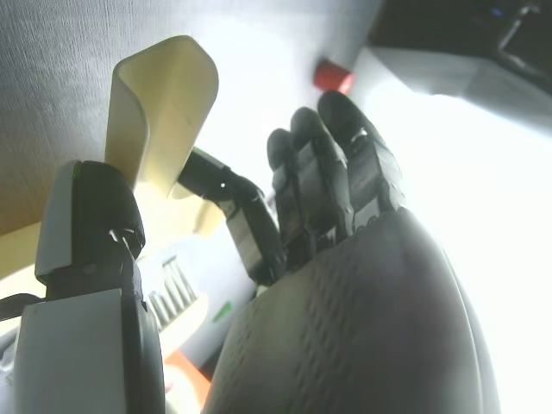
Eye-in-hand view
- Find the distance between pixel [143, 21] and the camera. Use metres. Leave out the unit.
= 0.119
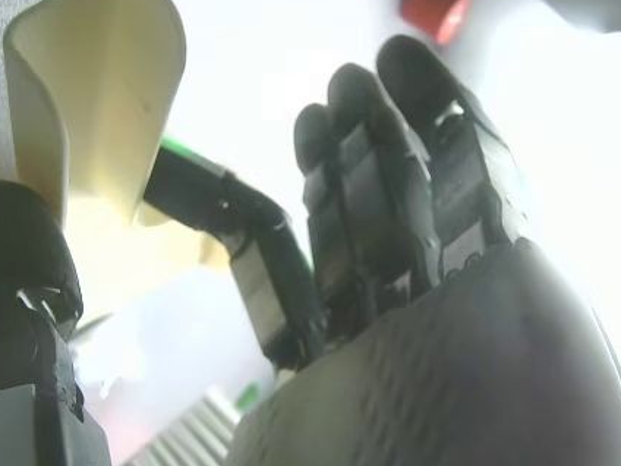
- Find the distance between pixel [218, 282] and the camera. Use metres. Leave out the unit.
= 0.327
